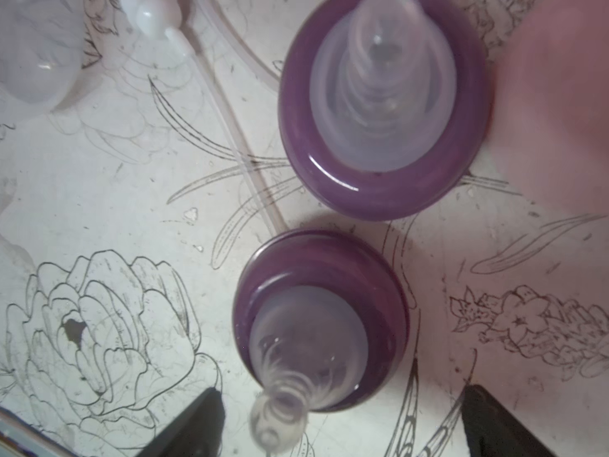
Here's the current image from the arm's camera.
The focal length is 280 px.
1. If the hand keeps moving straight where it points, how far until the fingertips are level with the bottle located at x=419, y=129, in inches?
about 0.7 inches
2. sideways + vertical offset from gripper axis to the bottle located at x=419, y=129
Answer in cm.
right by 2.0 centimeters and up by 8.0 centimeters
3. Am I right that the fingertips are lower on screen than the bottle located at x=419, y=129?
yes
